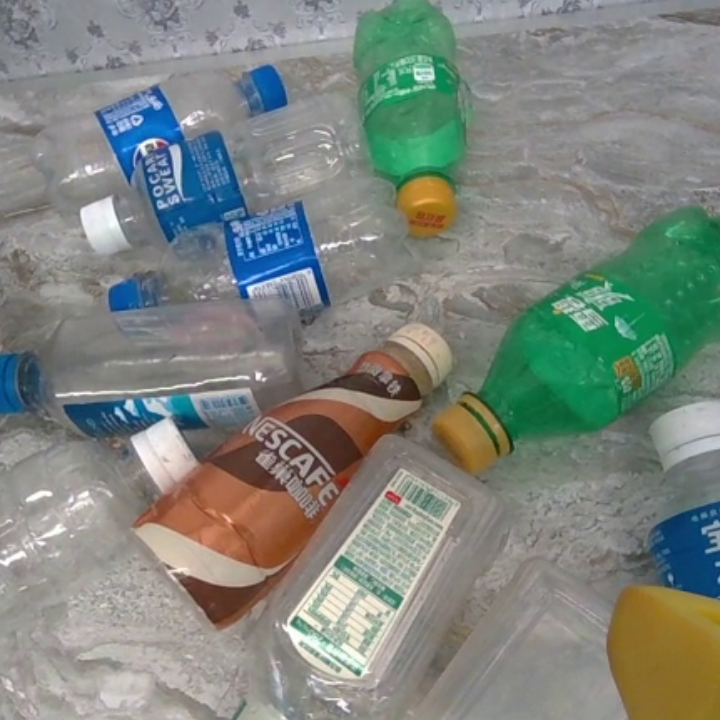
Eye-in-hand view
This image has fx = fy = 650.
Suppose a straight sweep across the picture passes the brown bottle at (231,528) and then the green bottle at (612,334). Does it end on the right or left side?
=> Right.
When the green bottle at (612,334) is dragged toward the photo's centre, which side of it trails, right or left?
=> Right.
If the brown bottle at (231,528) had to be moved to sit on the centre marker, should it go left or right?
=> Right.
